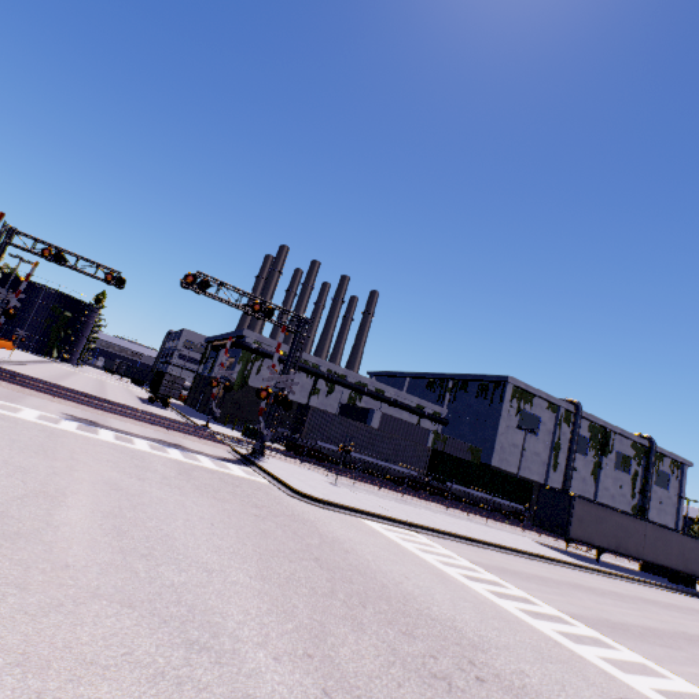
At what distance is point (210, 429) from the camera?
34716mm

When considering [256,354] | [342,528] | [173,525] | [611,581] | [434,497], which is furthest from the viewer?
[256,354]

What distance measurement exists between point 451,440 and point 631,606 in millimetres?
34660

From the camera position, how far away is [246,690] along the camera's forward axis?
4.70 metres

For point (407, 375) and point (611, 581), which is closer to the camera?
point (611, 581)

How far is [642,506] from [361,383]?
1725 inches

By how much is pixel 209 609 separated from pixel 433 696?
3.07 m

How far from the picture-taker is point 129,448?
15879 mm

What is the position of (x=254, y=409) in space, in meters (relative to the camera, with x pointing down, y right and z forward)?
(6.91, -11.02, 50.36)

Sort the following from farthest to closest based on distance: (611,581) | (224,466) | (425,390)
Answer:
(425,390), (611,581), (224,466)

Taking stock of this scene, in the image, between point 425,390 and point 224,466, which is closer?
point 224,466

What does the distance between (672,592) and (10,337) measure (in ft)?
306

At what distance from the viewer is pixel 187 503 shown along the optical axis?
11.1m

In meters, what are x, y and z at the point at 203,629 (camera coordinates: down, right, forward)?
(3.42, -1.80, 5.53)

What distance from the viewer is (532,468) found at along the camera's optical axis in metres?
58.0

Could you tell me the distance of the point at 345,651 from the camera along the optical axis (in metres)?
6.33

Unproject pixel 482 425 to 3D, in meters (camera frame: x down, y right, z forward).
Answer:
(9.36, 16.44, 57.40)

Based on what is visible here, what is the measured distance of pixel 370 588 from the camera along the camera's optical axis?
950 cm

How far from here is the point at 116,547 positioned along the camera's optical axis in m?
6.95

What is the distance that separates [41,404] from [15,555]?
16.8 m

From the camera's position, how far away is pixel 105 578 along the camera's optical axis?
19.2 feet

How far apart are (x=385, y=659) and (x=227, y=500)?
7600 millimetres

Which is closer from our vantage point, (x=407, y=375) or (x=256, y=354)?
(x=256, y=354)
